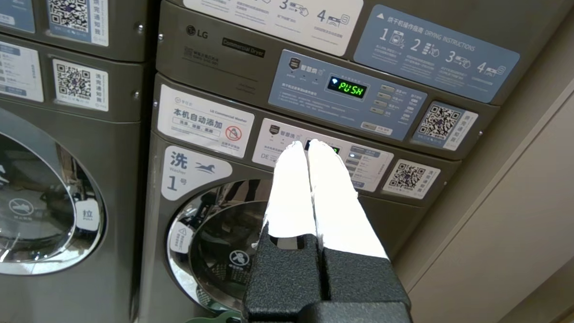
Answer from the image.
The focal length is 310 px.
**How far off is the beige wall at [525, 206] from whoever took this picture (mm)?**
707 mm

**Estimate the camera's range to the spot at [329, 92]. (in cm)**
58.2 cm

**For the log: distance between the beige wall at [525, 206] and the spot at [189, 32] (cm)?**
78.9 cm

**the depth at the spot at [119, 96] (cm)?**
63.2 cm

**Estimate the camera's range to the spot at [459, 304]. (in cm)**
91.8 cm

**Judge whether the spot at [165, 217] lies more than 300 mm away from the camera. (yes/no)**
yes

